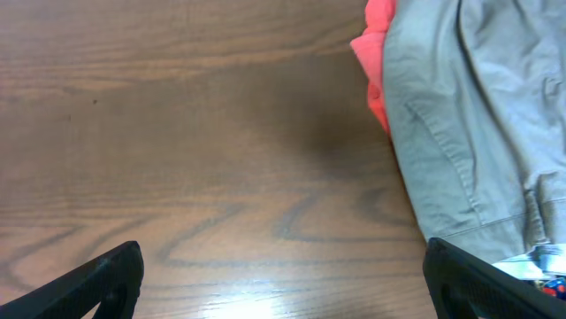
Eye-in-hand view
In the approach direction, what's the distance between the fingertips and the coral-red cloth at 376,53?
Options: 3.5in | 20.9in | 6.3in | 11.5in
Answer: 11.5in
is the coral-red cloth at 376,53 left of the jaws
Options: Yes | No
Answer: No
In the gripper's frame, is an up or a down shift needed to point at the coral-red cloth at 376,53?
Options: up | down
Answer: up
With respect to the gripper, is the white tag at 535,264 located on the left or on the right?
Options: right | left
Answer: right
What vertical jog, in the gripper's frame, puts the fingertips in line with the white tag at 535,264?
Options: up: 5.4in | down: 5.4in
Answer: down: 5.4in
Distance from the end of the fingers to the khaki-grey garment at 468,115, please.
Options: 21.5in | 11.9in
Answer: 11.9in
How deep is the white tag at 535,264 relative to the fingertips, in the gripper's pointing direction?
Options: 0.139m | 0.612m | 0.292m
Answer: 0.139m
